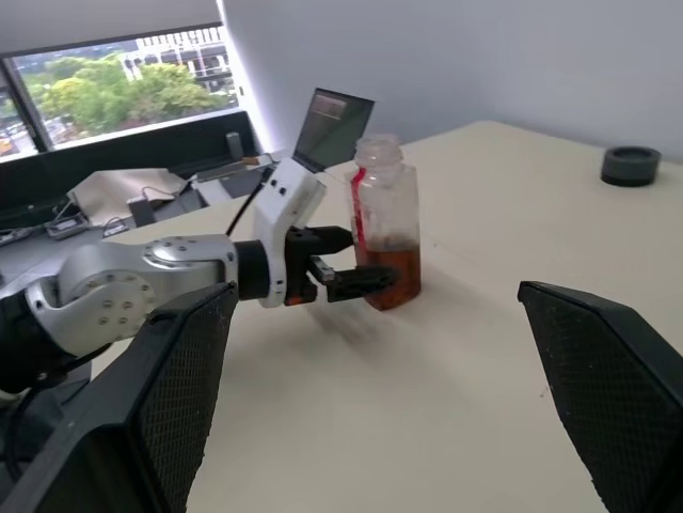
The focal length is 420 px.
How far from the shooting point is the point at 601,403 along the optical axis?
7.2 cm

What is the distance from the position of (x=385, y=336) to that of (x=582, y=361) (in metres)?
0.299

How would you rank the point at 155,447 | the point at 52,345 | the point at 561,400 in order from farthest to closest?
the point at 52,345, the point at 561,400, the point at 155,447

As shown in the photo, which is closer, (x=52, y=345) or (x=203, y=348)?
(x=203, y=348)

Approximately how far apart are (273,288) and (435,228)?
0.258 meters

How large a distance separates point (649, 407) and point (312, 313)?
0.359m

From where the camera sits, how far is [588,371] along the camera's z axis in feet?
0.248

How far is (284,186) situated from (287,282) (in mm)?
81

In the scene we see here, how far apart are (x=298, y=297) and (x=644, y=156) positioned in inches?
19.51

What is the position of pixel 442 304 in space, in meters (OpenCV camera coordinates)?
(0.103, 0.042, 0.398)

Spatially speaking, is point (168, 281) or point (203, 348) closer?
point (203, 348)

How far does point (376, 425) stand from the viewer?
0.977ft

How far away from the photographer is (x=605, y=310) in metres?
0.075

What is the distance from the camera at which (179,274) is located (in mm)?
293

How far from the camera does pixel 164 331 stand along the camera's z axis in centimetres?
7.1

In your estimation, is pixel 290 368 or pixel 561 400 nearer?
pixel 561 400

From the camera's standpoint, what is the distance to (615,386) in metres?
0.068

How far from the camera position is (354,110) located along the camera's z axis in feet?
3.019

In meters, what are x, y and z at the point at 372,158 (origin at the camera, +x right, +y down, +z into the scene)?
(0.031, -0.080, 0.334)

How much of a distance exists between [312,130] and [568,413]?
1053mm

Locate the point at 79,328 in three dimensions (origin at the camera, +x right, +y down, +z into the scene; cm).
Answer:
(-16.3, 4.4, 27.0)

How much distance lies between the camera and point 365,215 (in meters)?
0.353

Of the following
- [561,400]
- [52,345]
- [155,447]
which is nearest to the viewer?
[155,447]
